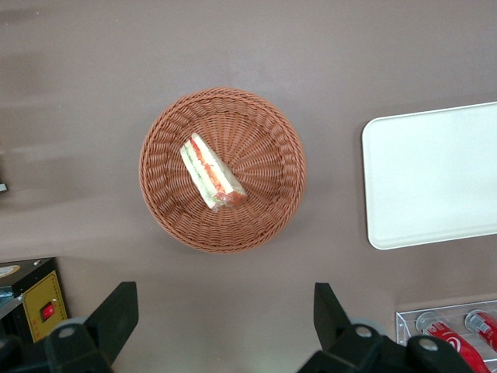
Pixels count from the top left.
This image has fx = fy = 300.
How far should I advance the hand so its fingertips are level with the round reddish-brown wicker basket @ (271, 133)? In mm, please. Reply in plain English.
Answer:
Approx. 408 millimeters.
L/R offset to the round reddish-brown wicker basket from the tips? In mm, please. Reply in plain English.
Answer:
About 52 millimeters right.
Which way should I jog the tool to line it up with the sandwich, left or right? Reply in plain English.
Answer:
I'm going with left.
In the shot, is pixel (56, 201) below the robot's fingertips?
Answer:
No.
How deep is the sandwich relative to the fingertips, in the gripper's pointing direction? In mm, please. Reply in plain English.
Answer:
That'd be 329 millimeters.
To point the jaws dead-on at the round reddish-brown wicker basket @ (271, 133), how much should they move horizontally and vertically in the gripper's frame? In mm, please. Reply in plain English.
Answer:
You'd move 52 millimeters right and 91 millimeters up.
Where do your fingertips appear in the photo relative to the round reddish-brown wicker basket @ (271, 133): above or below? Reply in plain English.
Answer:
The fingertips appear below the round reddish-brown wicker basket @ (271, 133) in the photo.
